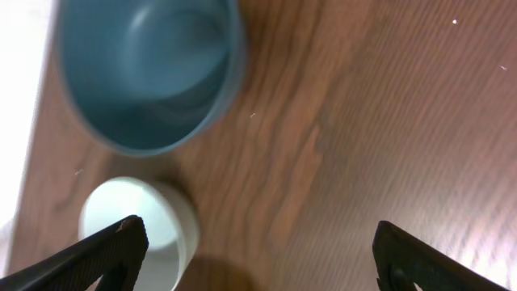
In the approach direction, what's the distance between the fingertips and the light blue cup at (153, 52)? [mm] 201 millimetres
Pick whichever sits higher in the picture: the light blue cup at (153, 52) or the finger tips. The light blue cup at (153, 52)
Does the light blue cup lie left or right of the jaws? Left
